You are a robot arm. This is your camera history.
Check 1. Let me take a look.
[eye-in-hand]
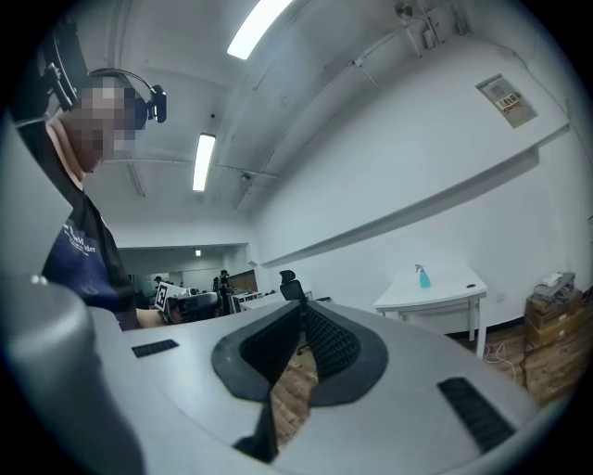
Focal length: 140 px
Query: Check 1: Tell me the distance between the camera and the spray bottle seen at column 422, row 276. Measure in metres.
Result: 0.88
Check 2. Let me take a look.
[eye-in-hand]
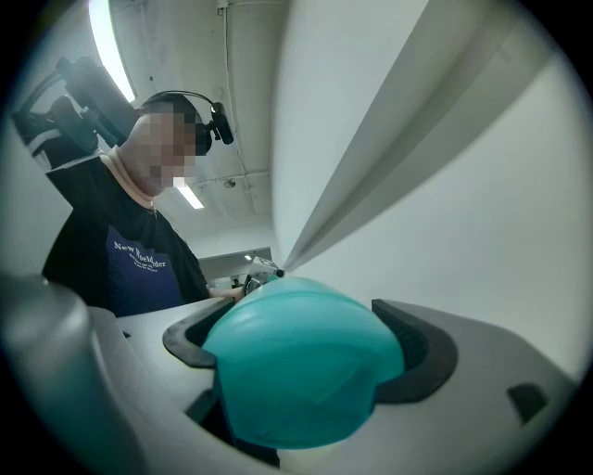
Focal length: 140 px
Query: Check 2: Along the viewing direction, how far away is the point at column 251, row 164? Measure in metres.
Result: 2.08
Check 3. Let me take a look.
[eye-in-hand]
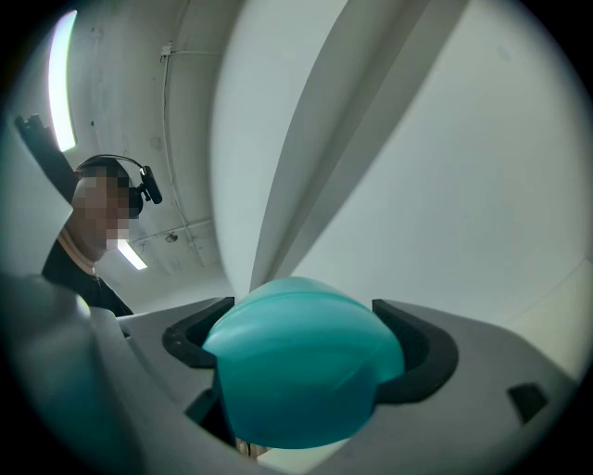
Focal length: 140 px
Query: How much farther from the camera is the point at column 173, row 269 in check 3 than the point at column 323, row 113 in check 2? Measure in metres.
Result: 2.20
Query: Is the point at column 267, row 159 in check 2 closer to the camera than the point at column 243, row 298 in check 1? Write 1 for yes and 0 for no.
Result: 1
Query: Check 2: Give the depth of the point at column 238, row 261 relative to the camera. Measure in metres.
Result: 5.26
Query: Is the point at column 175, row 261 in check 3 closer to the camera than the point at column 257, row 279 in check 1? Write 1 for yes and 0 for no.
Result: 1
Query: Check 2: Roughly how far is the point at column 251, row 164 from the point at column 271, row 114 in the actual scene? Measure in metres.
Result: 0.89
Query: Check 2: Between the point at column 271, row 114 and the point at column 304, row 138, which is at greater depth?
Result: point at column 271, row 114
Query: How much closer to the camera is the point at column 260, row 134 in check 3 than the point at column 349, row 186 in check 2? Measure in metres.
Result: 0.15
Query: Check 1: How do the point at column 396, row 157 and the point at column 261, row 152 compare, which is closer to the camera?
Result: point at column 396, row 157
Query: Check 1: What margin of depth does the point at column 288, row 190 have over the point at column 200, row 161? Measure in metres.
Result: 0.86
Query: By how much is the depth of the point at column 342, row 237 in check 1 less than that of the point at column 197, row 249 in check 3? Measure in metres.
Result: 0.68
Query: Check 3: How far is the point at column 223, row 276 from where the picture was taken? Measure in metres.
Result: 3.06
